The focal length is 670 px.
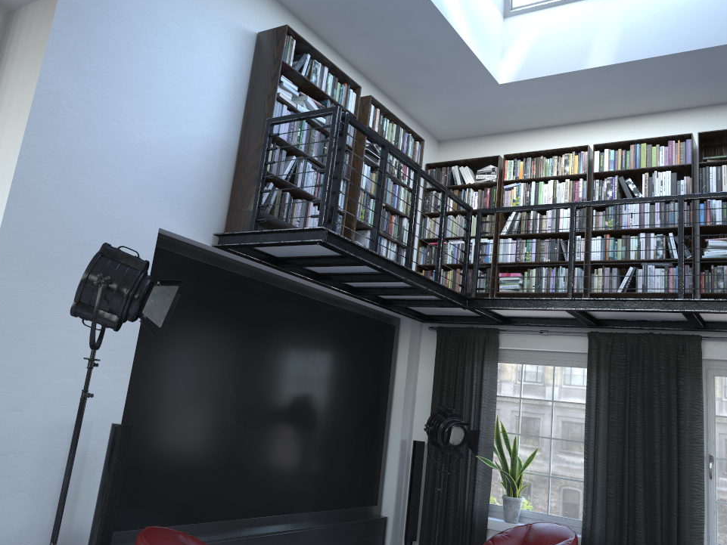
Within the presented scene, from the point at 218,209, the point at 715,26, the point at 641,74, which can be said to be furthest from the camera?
the point at 641,74

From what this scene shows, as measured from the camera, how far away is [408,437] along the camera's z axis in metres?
6.94

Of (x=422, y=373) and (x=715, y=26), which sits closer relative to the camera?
(x=715, y=26)

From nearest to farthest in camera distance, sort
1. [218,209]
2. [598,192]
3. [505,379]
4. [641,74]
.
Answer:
[218,209] < [641,74] < [598,192] < [505,379]

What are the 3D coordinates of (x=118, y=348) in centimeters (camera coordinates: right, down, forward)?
(-146, 45, 401)

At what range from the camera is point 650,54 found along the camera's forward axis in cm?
547

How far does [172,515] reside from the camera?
450 cm

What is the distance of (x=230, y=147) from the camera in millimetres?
4806

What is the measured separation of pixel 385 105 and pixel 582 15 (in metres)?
1.99

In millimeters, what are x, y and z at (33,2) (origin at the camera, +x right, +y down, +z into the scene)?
(-1916, -1568, 3828)

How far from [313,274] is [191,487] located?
187cm

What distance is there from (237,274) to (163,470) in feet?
4.78

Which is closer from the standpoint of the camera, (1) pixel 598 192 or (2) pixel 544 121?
(1) pixel 598 192

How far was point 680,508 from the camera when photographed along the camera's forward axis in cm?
551

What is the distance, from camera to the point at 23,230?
351cm

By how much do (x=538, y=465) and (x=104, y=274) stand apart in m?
4.70

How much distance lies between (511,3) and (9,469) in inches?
217

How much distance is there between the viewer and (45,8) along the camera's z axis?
374cm

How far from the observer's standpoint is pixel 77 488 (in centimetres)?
378

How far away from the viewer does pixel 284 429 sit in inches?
215

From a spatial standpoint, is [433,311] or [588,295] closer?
[588,295]

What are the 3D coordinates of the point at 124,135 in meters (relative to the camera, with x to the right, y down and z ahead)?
(-1.45, -0.83, 4.05)

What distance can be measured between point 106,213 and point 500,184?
4175 mm
